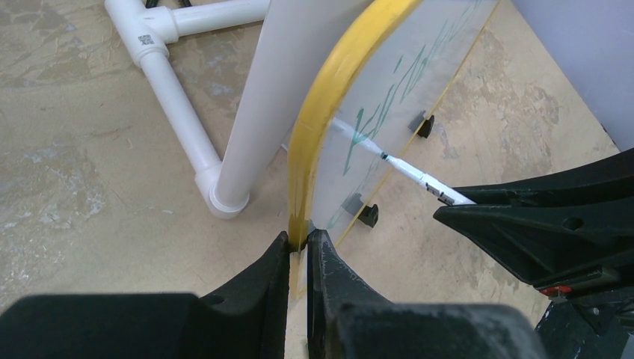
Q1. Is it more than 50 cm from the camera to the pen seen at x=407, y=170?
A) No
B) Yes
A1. A

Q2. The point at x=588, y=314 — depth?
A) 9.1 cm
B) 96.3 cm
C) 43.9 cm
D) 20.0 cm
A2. C

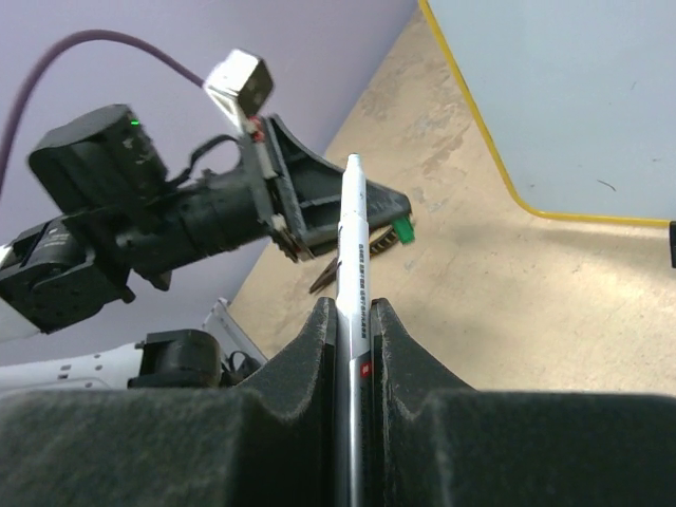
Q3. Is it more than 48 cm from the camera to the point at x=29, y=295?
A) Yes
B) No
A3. B

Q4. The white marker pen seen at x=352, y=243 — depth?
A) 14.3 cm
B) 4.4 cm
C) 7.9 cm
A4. A

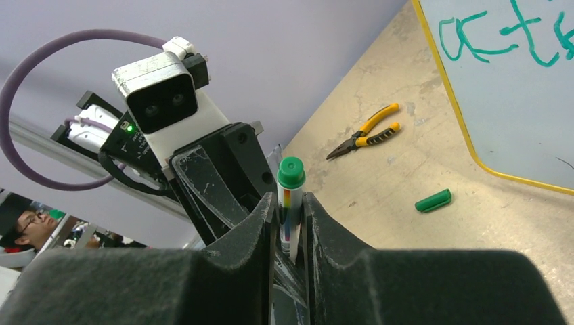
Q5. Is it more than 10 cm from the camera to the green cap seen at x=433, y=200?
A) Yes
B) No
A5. A

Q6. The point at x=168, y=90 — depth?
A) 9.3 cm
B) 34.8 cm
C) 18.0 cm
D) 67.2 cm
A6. C

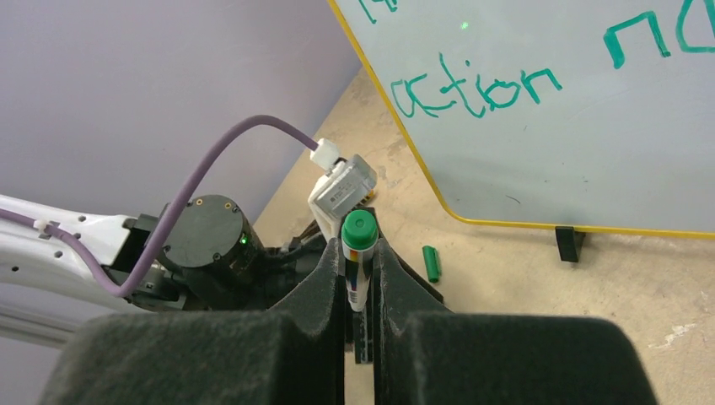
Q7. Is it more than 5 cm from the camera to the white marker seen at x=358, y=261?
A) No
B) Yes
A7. B

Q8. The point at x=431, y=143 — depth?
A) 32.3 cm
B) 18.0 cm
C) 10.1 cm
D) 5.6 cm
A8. A

